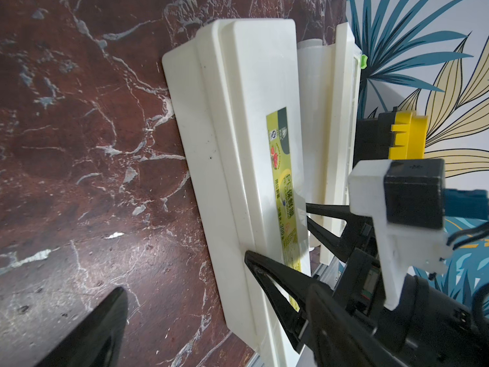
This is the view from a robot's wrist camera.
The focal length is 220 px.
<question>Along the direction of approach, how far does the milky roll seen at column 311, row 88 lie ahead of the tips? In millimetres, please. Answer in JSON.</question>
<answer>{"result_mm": 287}</answer>
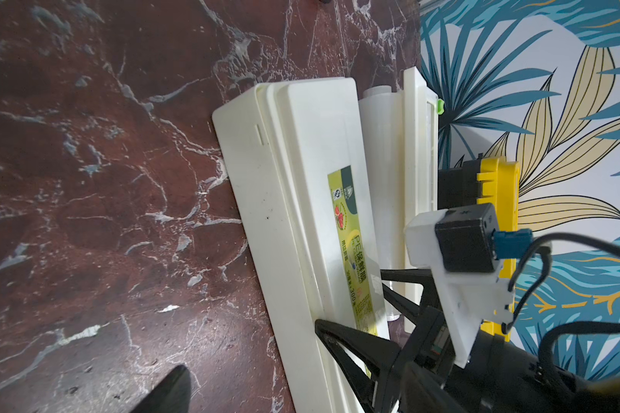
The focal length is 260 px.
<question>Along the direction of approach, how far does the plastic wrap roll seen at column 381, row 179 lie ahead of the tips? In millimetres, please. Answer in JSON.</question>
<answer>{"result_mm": 294}</answer>
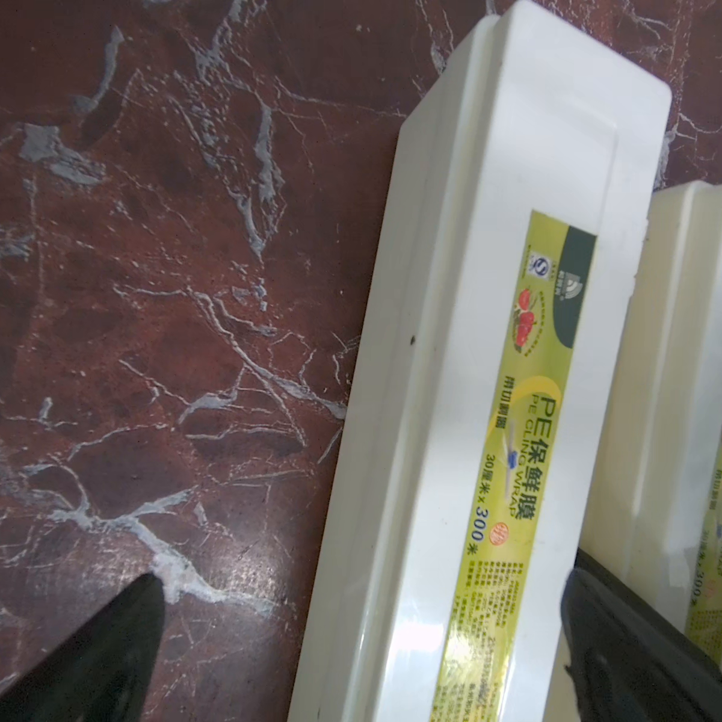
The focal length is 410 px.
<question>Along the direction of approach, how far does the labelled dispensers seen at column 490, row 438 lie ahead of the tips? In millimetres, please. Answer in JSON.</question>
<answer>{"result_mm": 49}</answer>
